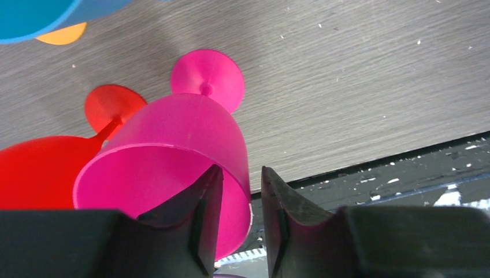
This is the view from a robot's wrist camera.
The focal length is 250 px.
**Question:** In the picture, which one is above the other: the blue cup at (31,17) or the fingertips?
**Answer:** the blue cup at (31,17)

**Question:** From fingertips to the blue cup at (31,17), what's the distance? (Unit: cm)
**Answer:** 11.1 cm

